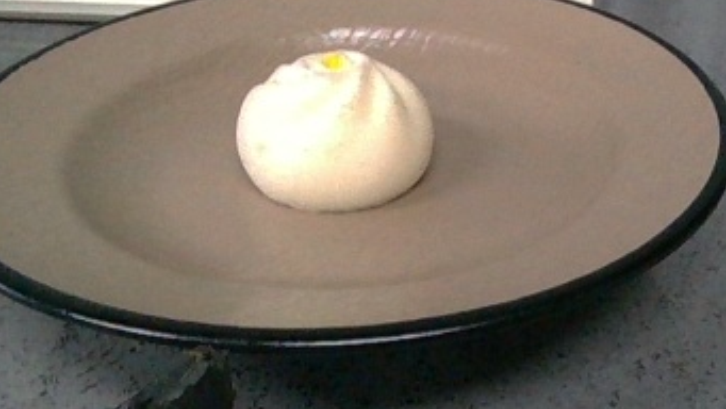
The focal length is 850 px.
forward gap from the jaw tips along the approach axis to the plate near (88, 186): 13 cm.
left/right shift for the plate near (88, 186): Left by 12 cm.
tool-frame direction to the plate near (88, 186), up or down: Down.
